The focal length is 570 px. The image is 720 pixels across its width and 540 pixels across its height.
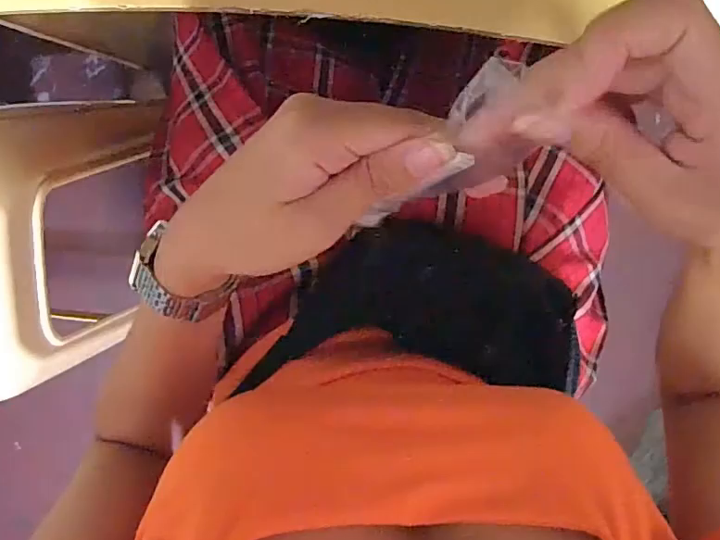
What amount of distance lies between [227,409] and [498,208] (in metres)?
0.285

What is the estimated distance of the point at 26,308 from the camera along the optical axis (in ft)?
1.465

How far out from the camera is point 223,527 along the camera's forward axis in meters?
0.200

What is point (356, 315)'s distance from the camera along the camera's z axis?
1.437ft

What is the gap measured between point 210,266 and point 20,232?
0.973ft

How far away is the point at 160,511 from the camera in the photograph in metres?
0.216

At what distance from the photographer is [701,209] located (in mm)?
154

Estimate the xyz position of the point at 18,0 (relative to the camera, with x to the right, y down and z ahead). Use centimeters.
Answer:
(-30.1, -23.3, 39.5)

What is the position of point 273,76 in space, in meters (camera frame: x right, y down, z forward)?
(-0.085, -0.191, 0.539)

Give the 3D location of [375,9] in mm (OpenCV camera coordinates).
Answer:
(15, -203, 413)

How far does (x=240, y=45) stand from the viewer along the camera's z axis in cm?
51.0

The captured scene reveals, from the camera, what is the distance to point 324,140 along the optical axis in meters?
0.202

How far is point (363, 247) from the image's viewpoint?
0.458 metres

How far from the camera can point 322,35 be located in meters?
0.584
